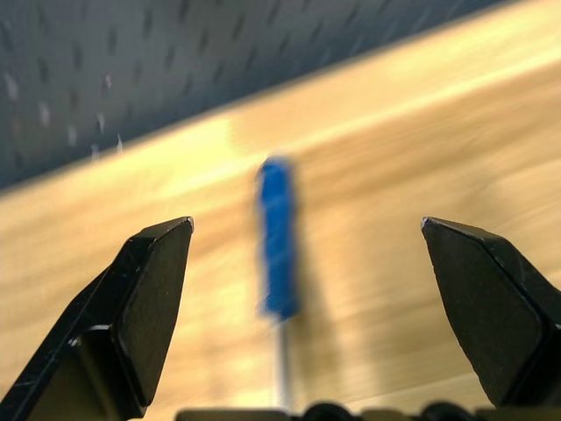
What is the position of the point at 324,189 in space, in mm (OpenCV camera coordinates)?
(26, -13, 200)

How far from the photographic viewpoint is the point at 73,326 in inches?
2.40

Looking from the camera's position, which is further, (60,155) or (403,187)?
(60,155)

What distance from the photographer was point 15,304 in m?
0.232

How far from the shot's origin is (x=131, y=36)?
0.221m

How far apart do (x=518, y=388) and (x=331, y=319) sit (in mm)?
102

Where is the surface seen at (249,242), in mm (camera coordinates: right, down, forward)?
(-17, 18, 198)

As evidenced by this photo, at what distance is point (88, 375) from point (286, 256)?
0.126 metres

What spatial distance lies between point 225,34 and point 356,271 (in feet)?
0.578

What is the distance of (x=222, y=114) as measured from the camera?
0.264 m

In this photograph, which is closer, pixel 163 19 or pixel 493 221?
pixel 493 221

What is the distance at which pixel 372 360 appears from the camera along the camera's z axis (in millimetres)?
151

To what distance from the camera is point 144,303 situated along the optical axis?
0.070 metres

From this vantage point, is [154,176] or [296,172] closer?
[296,172]

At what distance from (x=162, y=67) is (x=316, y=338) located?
20.5 cm

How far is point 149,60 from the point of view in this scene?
9.29 inches

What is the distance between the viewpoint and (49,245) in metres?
0.250

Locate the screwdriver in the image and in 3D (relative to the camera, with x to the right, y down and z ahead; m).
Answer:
[279, 238], at (0.000, 0.014, 0.185)
